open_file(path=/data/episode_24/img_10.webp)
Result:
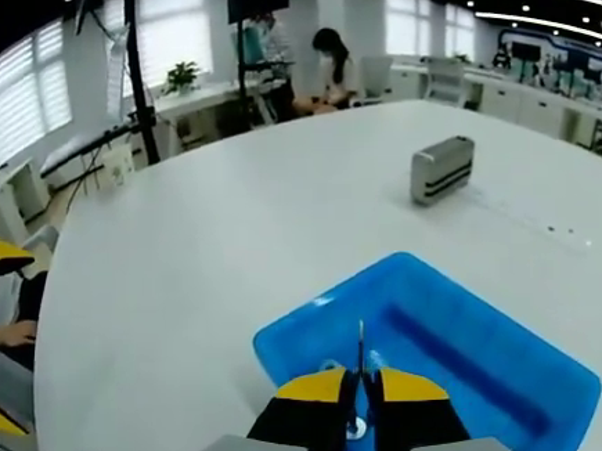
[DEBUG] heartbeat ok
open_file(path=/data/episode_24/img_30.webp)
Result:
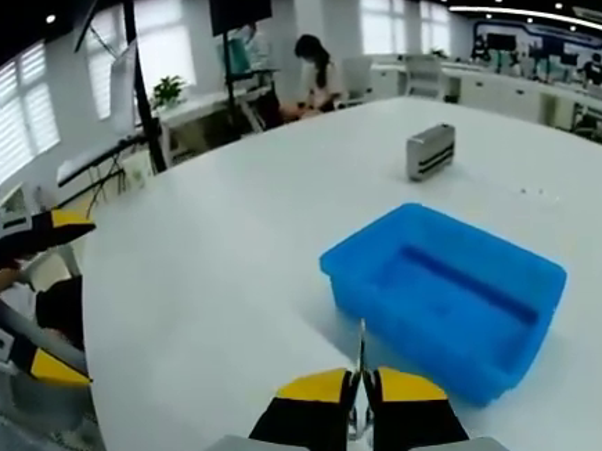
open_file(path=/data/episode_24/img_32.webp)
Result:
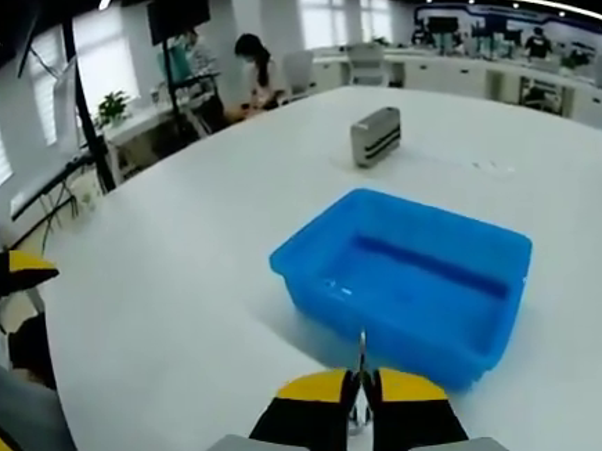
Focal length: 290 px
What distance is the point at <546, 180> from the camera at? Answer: 0.320 meters
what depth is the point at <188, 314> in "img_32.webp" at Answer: 0.255 meters
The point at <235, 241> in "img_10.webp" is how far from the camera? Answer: 0.325 meters
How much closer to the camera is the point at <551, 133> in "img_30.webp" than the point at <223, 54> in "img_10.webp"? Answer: 3.181 meters
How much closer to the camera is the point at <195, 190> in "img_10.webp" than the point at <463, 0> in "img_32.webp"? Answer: 3.413 meters
